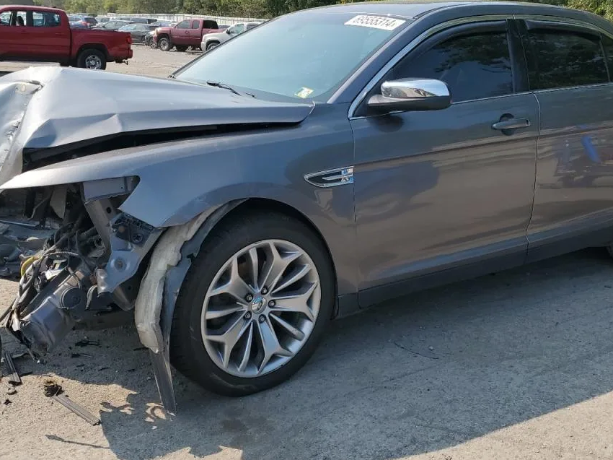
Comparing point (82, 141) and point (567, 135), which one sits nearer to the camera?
point (82, 141)

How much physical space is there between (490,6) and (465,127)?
888 mm

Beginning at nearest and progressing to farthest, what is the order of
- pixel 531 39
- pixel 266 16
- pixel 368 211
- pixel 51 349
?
1. pixel 51 349
2. pixel 368 211
3. pixel 531 39
4. pixel 266 16

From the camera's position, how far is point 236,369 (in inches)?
136

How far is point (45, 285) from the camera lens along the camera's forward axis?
10.6 feet

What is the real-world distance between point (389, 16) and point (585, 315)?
7.08ft

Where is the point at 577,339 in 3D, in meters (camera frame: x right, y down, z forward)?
(1.53, 0.62, 4.23)

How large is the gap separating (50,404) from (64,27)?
1968 centimetres

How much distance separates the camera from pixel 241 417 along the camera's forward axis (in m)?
3.35

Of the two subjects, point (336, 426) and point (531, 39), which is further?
point (531, 39)

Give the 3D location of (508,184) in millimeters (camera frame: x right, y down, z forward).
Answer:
(1152, -260, 4249)

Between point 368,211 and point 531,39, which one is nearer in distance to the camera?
point 368,211

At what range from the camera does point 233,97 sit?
3822 mm

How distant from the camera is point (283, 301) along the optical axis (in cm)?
354

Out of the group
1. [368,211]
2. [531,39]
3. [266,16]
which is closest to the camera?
[368,211]

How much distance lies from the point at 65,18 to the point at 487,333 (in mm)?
19558

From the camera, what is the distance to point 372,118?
147 inches

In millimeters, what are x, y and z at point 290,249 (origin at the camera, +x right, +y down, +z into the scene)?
(-75, 90, 3506)

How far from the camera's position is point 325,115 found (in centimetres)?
365

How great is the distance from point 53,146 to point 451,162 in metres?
2.00

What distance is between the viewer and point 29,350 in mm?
3312

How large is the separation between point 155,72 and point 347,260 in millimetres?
19345

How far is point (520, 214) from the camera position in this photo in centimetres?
437
